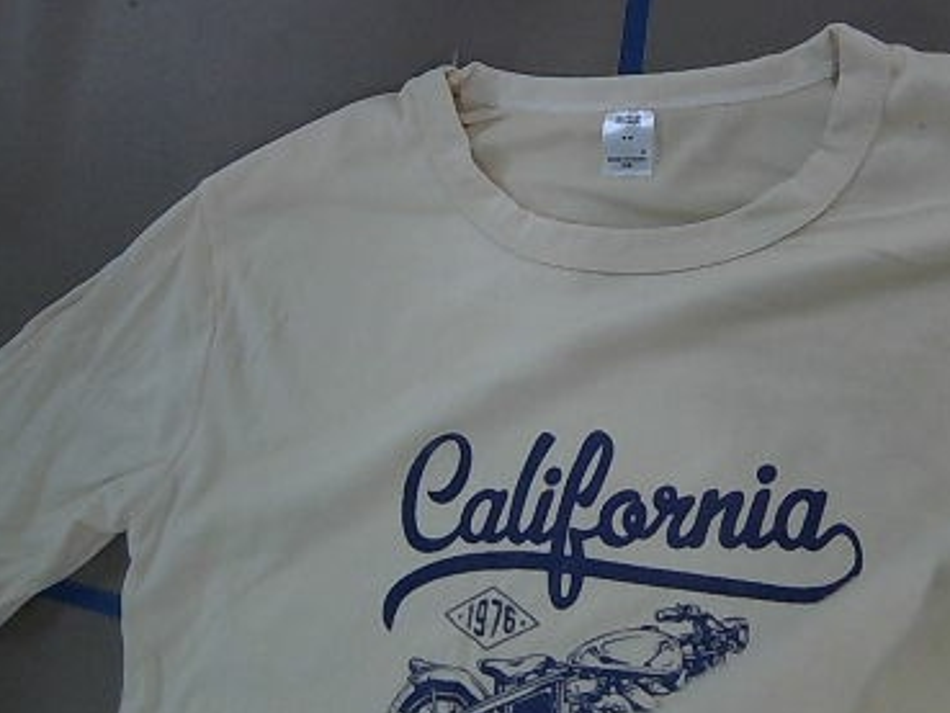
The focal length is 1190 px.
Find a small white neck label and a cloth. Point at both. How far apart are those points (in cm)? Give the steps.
Small white neck label: pixel (632, 127), depth ~ 46.8 cm
Cloth: pixel (511, 407), depth ~ 46.2 cm
Offset across the image ~ 11.9 cm
Depth offset = 46.8 - 46.2 = 0.6 cm
Distance = sqrt(offset across the image**2 + depth offset**2) = sqrt(11.9**2 + 0.6**2) = 11.9 cm
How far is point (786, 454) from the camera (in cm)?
41.3
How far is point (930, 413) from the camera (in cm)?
39.5
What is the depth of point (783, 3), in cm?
45.5
